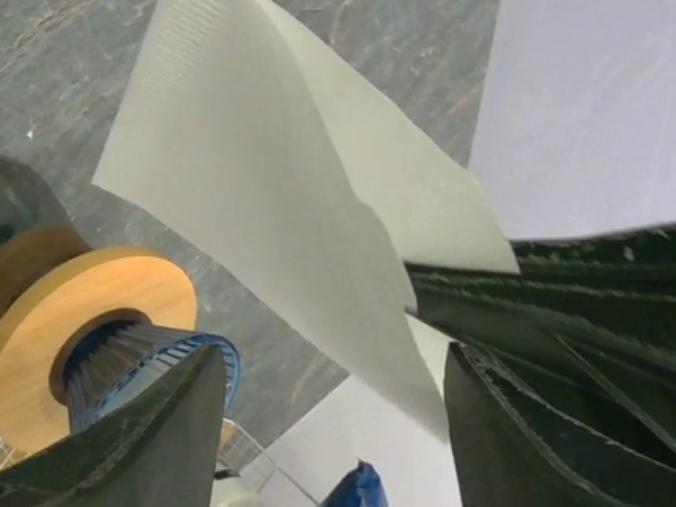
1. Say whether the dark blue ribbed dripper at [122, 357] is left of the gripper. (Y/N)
Y
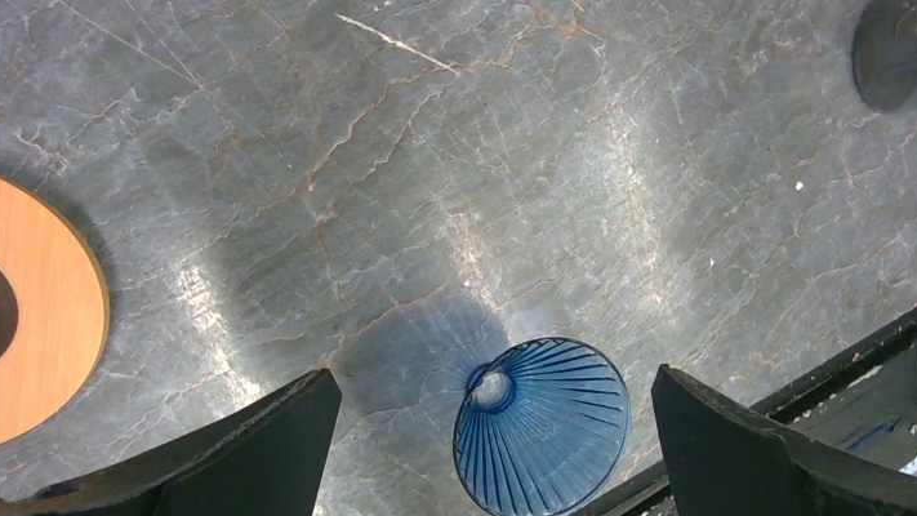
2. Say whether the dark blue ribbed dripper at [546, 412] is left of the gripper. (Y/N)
N
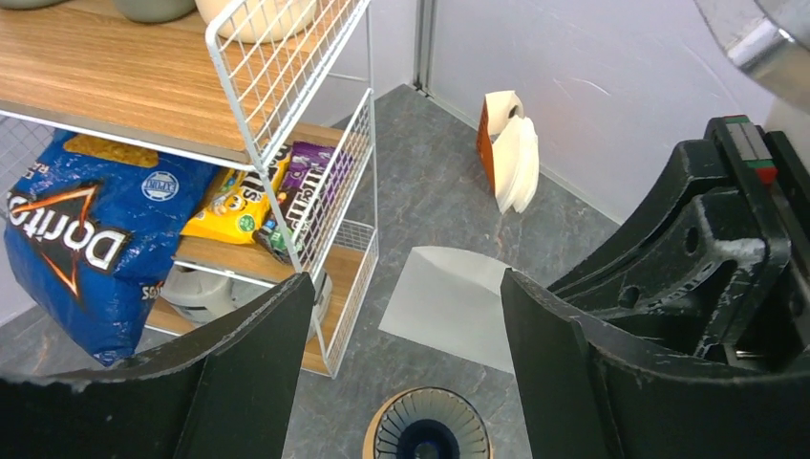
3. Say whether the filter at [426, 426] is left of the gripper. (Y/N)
N
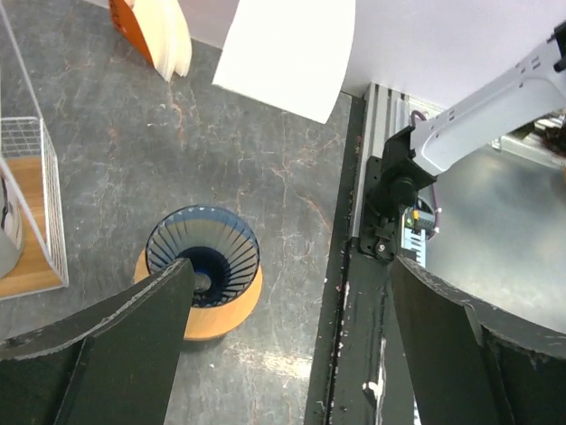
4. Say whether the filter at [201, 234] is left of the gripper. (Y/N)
Y
